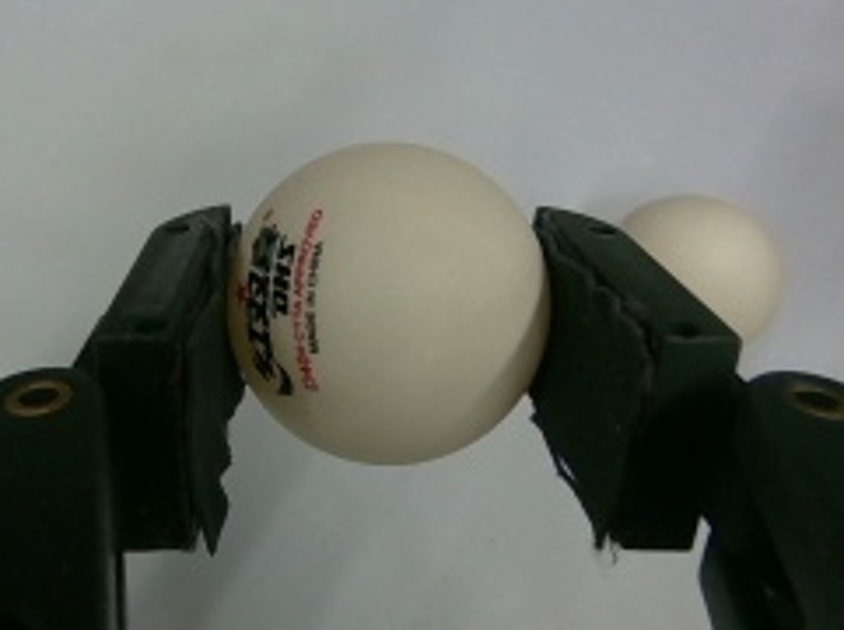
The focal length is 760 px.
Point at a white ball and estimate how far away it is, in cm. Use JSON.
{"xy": [695, 232], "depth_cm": 16.7}
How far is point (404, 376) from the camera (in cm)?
7.2
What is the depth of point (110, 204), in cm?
21.1
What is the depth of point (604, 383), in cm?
7.0
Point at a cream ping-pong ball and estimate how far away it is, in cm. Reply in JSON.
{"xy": [386, 278], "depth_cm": 7.0}
